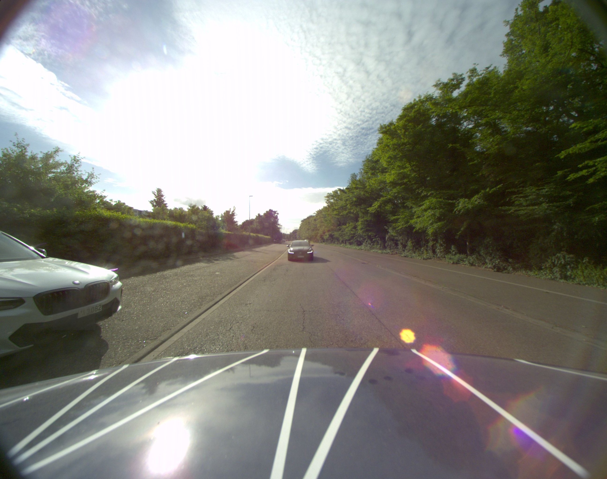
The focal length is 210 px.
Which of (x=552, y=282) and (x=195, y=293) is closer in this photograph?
(x=195, y=293)

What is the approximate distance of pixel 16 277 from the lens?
2.95 meters

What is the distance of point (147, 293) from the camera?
6234mm

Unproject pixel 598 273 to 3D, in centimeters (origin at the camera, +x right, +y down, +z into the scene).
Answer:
(909, 96, 659)

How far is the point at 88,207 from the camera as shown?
983 centimetres

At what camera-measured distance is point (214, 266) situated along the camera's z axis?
1219 centimetres

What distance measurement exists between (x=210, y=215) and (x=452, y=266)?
69.2ft

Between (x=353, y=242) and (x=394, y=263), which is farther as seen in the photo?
(x=353, y=242)

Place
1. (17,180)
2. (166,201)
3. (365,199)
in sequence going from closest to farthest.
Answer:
(17,180) → (365,199) → (166,201)

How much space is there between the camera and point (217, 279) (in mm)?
8572

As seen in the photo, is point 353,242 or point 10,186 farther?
point 353,242

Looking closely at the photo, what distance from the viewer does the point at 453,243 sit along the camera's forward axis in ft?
46.1

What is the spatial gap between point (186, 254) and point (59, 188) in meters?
8.13

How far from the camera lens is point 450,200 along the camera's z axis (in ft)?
41.1

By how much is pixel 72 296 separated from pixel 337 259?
13407mm

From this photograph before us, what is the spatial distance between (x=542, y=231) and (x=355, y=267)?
799 centimetres

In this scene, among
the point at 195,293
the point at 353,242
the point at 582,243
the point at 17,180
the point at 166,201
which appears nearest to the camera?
the point at 195,293

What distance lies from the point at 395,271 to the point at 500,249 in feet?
18.7

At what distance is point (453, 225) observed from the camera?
39.7 feet

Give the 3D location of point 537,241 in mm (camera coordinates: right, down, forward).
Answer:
(10079, -5, 9245)

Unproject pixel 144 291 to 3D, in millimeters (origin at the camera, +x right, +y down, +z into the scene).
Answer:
(-4883, 1498, 6489)

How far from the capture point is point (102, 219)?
31.5 feet

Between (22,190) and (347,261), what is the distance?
610 inches
